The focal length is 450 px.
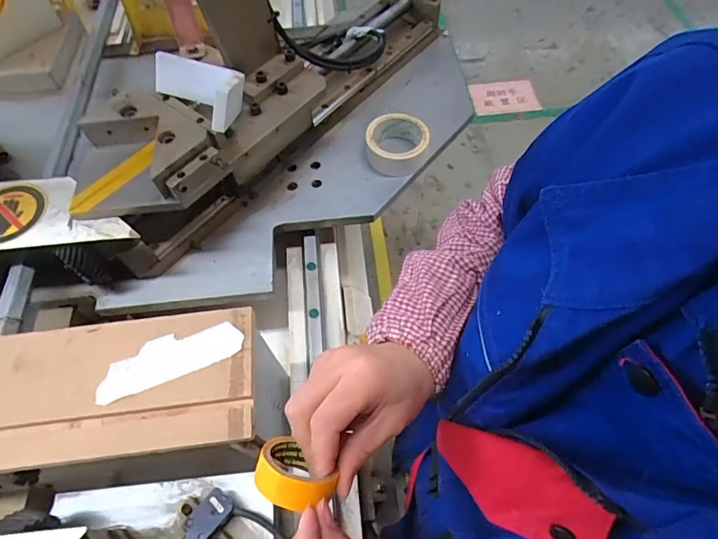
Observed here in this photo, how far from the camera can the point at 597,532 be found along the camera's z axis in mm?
201

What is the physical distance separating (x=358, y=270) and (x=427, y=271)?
51.5 cm

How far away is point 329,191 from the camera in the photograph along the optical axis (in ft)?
2.40

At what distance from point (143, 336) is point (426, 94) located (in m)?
0.61

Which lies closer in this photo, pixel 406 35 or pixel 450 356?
pixel 450 356

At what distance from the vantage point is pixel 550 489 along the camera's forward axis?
8.55 inches

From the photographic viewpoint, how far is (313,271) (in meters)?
0.70

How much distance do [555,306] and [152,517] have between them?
497mm

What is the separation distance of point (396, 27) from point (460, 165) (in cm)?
105.2

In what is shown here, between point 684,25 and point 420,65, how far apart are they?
2.05m

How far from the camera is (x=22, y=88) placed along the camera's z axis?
1.362 ft

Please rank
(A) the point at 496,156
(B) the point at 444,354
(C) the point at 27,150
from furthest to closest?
(A) the point at 496,156 → (C) the point at 27,150 → (B) the point at 444,354

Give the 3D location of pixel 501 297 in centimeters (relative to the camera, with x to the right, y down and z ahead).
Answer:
(9.0, 1.7, 28.6)

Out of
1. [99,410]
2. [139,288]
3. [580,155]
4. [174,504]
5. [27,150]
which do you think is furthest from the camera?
[27,150]

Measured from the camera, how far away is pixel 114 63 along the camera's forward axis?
3.011ft

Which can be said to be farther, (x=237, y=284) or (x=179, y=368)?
(x=237, y=284)

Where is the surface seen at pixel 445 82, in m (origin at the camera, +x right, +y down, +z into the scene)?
(0.158, -0.341, 0.828)

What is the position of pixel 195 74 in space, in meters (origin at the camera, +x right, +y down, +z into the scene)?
(-0.219, -0.261, 0.607)

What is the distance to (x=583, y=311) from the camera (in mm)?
211

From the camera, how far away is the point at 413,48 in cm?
85.9

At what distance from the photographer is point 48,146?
77.1 centimetres

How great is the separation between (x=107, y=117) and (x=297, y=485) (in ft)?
1.80

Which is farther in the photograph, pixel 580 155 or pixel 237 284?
pixel 237 284
